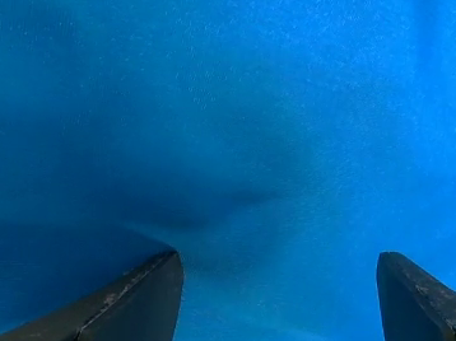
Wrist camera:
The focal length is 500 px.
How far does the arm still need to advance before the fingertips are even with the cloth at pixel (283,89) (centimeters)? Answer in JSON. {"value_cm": 3.2}
